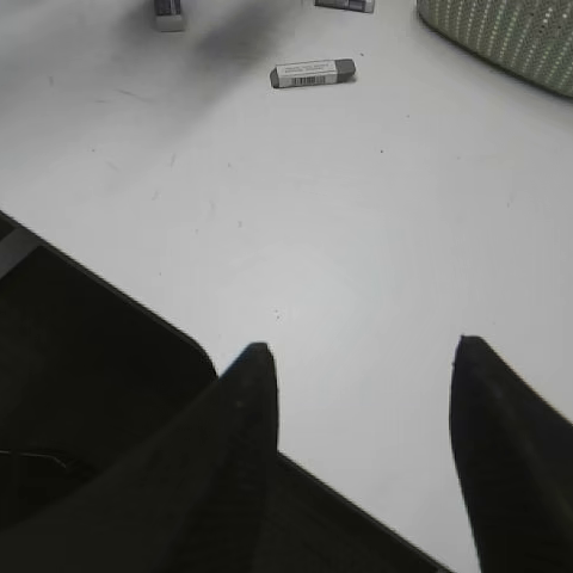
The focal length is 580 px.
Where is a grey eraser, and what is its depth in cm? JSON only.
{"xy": [313, 74], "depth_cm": 43.9}
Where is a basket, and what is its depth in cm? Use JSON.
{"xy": [550, 36], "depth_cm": 42.3}
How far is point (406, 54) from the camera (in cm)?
47.4
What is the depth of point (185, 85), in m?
0.43
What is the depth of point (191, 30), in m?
0.46
